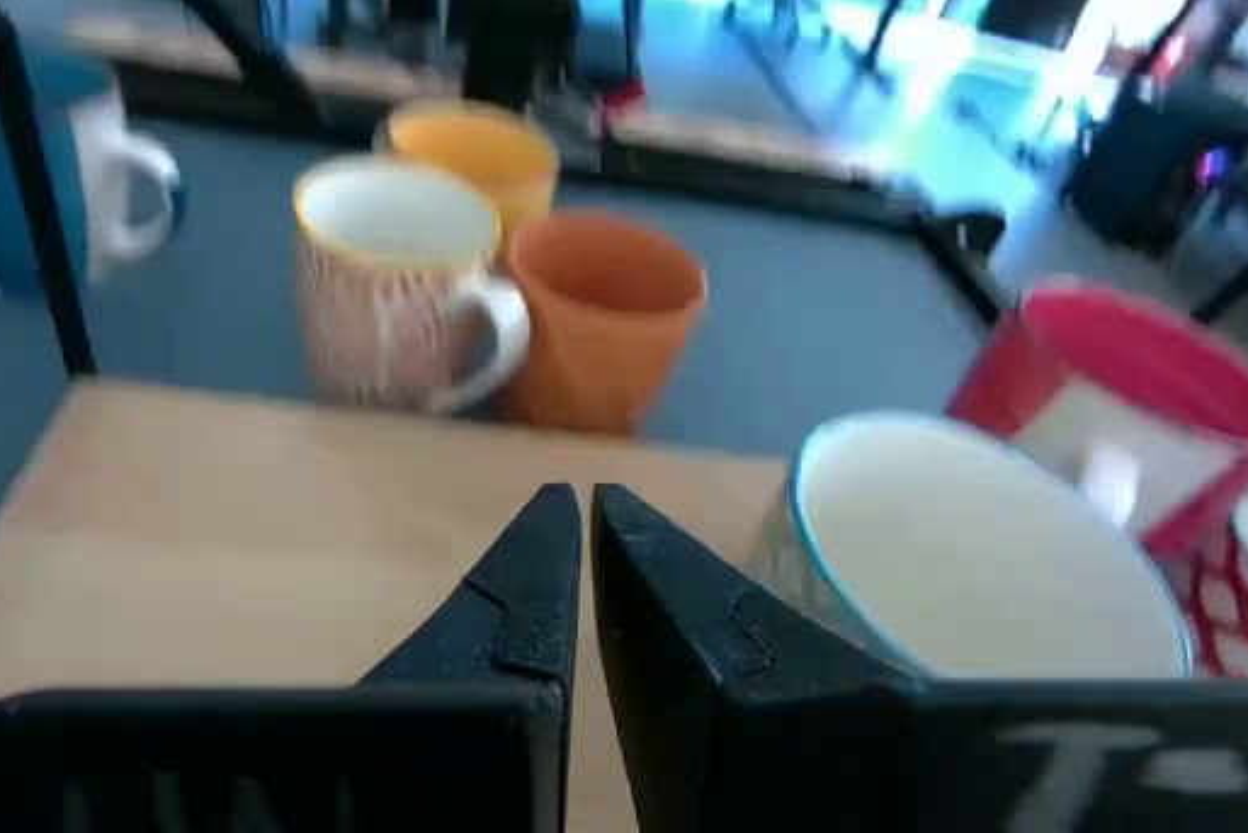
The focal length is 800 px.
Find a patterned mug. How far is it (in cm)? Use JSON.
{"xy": [396, 224], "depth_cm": 32.7}
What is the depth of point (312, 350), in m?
0.33
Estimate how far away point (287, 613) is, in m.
0.24
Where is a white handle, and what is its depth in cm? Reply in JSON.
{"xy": [1108, 469], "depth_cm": 22.5}
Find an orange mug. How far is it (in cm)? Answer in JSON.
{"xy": [613, 282], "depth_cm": 36.7}
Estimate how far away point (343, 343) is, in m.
0.31
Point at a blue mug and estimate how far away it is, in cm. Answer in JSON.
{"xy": [95, 151], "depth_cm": 34.9}
